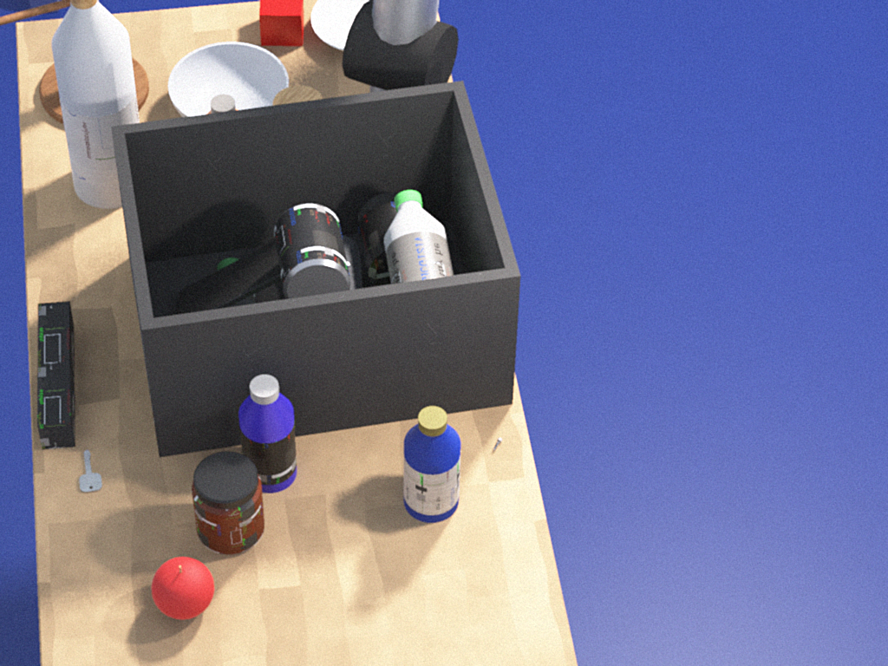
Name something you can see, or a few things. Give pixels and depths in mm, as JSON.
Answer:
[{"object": "bottle", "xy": [269, 434], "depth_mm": 2393}, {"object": "cube", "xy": [281, 22], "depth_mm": 2897}]

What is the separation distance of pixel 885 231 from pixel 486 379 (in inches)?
65.84

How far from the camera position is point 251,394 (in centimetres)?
237.4

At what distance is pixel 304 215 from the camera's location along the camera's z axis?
2.50 metres

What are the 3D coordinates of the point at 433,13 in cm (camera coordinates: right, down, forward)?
(-1.3, -36.9, 262.1)

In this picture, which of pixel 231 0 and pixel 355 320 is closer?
pixel 355 320

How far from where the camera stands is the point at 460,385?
251.2 cm

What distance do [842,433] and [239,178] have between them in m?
1.46

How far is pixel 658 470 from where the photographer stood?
11.997 ft

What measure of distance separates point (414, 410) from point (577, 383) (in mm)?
1264

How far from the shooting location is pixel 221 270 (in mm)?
2617

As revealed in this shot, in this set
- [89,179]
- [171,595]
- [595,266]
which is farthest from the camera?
[595,266]

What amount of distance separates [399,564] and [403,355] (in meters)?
0.22

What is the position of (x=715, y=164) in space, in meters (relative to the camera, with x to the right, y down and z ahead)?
(0.491, -0.305, 4.097)

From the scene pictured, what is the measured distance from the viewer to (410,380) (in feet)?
8.16

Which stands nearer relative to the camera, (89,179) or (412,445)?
(412,445)

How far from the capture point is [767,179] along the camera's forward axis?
4.07 meters

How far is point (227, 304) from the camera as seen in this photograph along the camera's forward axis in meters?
2.56
